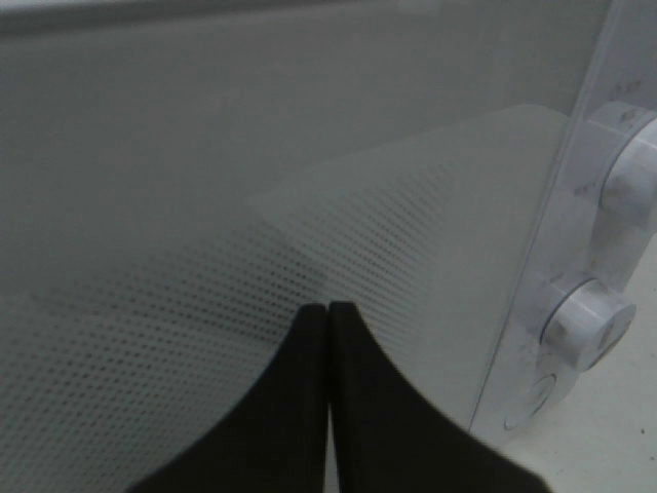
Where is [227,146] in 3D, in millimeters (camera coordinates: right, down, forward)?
(-19, -15, 99)

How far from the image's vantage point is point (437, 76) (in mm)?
125

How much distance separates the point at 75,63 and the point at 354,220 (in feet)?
0.240

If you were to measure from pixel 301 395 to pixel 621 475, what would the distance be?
0.348 m

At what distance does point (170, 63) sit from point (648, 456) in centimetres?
39.5

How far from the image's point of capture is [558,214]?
0.201 m

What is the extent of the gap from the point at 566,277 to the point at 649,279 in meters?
0.294

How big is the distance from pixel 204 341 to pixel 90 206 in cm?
4.3

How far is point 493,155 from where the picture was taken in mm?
156

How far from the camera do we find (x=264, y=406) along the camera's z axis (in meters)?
0.077

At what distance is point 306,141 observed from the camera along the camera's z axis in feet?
0.358

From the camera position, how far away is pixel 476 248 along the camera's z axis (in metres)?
0.177

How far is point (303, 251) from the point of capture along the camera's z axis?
123mm

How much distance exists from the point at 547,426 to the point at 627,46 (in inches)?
10.99

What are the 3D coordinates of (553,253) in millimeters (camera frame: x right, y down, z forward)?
(96, 12, 216)

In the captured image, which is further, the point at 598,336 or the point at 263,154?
the point at 598,336

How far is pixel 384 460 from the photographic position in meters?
0.062

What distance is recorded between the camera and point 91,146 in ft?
0.276

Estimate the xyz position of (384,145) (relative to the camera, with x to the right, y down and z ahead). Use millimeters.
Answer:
(14, -19, 124)

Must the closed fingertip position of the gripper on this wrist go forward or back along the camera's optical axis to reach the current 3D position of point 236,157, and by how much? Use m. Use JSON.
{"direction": "back", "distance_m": 0.020}

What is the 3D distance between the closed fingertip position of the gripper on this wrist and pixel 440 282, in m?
0.066

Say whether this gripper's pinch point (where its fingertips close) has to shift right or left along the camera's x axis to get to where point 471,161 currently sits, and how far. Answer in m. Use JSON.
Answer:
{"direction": "right", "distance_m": 0.043}

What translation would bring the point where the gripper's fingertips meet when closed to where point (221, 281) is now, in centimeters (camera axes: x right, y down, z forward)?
(-2.3, -1.9, -0.9)

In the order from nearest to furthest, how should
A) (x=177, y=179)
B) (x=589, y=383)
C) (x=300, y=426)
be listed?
(x=300, y=426)
(x=177, y=179)
(x=589, y=383)

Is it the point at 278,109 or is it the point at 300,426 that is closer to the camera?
the point at 300,426

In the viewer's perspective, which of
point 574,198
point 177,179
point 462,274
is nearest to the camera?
point 177,179

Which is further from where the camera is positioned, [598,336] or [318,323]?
[598,336]
